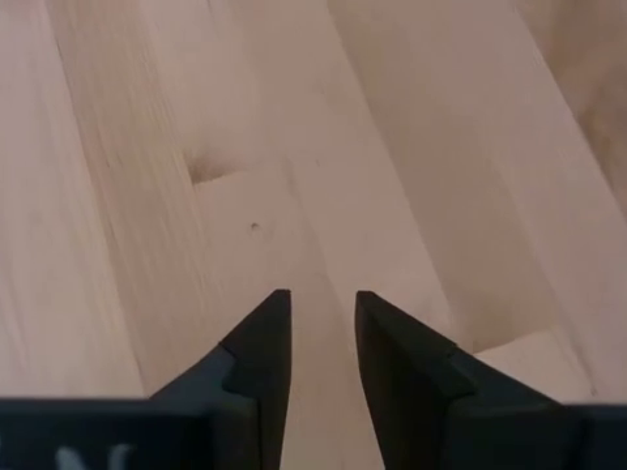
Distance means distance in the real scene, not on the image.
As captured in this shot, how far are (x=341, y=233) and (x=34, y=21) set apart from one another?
7.80 inches

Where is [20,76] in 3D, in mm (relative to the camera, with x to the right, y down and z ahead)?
(-152, -82, 208)

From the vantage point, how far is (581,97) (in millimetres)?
219

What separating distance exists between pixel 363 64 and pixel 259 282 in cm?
12.2

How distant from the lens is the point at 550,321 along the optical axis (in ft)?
0.643

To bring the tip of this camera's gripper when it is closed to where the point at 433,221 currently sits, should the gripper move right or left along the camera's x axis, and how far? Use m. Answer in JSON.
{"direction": "right", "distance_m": 0.053}

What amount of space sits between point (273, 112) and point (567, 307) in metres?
0.164

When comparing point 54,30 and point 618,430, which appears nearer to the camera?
point 618,430

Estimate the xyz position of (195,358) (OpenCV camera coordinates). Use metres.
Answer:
(-0.052, 0.054, 0.182)

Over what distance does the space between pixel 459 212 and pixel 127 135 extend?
0.541 ft

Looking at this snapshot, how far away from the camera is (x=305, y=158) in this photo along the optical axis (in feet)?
0.678

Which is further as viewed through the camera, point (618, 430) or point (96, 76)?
point (96, 76)

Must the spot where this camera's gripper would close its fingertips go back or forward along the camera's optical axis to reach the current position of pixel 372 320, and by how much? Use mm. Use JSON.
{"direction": "back", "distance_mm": 22}

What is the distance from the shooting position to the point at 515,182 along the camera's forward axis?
20.9cm

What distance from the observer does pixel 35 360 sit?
17.7 centimetres

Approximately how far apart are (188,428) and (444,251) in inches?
7.13

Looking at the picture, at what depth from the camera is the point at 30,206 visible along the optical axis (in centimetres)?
19.4

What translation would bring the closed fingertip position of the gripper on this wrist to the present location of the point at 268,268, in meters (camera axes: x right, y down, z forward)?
(-0.024, -0.004, 0.085)

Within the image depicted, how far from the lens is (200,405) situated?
0.111 ft

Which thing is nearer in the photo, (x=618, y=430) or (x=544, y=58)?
(x=618, y=430)

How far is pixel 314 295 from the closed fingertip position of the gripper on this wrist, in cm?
8.4

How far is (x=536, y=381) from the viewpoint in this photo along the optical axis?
0.626 ft

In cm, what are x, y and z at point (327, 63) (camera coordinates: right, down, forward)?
(0.7, -8.7, 21.7)

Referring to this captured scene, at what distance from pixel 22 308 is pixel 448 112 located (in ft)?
0.726

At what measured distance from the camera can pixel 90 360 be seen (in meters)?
0.179
